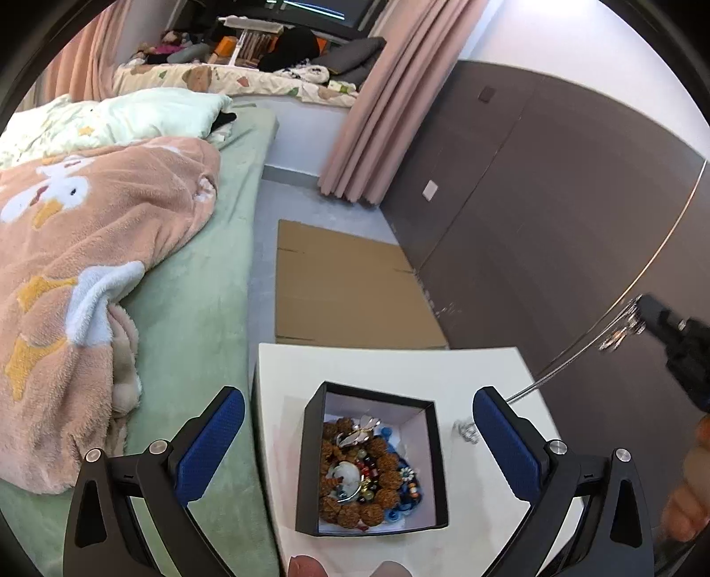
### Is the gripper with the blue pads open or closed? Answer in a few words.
It is open.

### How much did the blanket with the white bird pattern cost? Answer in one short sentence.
The photo can't show what the blanket cost.

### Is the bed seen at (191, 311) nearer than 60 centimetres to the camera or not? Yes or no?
Yes.

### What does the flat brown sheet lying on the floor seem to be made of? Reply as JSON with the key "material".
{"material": "cardboard"}

